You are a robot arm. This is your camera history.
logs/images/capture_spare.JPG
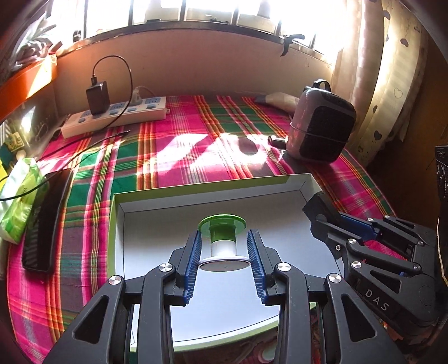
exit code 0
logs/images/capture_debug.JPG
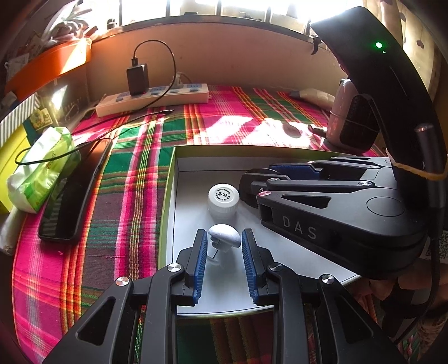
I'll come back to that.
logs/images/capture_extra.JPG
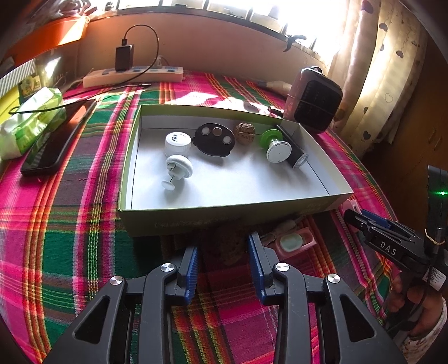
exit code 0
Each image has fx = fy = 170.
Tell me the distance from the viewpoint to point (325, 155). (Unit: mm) Roughly 209 millimetres.
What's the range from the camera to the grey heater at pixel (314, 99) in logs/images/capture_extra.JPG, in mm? Roughly 269 millimetres.
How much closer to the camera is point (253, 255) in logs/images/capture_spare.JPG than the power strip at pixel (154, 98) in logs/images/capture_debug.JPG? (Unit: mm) 194 millimetres.
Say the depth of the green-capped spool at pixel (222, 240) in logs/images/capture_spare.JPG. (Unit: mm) Roughly 103 millimetres.
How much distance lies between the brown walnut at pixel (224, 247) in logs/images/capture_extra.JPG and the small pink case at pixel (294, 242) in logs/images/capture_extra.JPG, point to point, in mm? Roughly 56 millimetres.
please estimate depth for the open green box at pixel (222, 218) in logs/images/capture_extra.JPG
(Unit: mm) Roughly 121 millimetres.
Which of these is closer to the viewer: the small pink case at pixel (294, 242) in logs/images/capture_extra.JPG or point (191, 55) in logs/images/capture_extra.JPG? The small pink case at pixel (294, 242) in logs/images/capture_extra.JPG.
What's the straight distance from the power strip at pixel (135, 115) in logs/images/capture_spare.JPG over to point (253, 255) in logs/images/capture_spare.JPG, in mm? Roughly 325 millimetres.
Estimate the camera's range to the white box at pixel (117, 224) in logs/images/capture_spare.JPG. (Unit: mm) Roughly 147 millimetres.
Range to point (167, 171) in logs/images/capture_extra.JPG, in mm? Roughly 159 millimetres.
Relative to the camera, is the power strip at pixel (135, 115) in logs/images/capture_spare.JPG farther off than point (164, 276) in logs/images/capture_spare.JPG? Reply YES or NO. YES.
